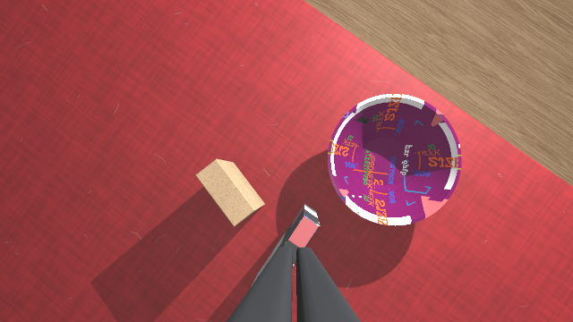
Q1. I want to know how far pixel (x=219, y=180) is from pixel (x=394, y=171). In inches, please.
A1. 8.2

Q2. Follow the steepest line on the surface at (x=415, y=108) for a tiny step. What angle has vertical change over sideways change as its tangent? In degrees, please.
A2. 57

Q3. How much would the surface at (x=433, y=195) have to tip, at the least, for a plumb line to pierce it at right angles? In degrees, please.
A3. 54

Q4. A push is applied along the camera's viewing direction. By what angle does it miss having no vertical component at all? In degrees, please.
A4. 86

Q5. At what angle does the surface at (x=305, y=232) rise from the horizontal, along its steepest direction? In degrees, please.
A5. 0

